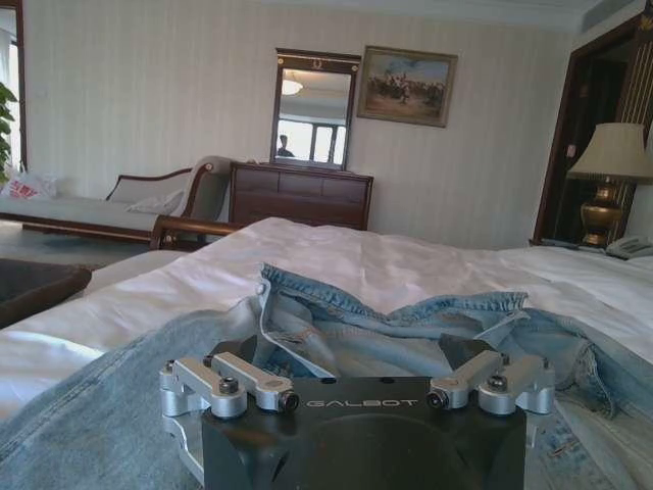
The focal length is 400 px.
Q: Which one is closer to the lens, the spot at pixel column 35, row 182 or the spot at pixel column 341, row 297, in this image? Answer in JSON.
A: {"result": "spot at pixel column 341, row 297"}
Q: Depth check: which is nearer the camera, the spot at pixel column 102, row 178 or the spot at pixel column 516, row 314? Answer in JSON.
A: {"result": "spot at pixel column 516, row 314"}
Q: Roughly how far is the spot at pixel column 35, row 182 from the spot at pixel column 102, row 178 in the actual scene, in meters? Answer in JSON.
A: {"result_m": 0.59}
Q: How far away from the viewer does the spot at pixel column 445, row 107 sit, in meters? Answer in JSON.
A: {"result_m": 3.60}
